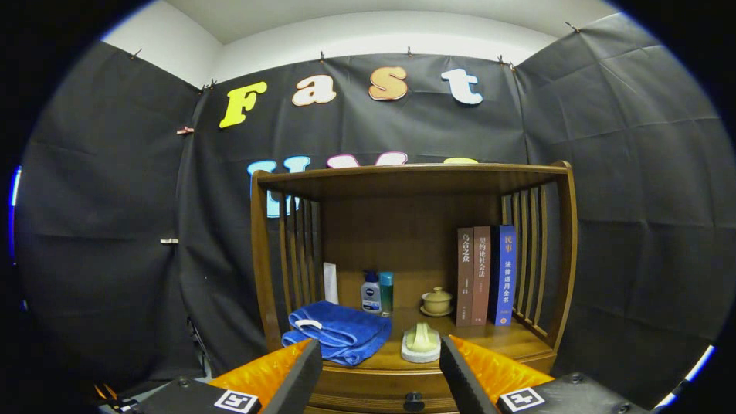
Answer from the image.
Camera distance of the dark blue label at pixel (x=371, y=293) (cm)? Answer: 64.0
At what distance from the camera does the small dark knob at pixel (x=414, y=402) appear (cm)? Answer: 30.3
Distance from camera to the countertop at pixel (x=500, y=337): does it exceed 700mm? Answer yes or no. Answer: no
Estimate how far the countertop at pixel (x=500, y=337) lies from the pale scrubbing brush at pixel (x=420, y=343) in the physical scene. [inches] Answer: 7.6
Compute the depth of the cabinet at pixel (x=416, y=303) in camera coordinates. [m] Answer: 0.669
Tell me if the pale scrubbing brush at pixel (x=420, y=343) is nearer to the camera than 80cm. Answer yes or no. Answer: yes
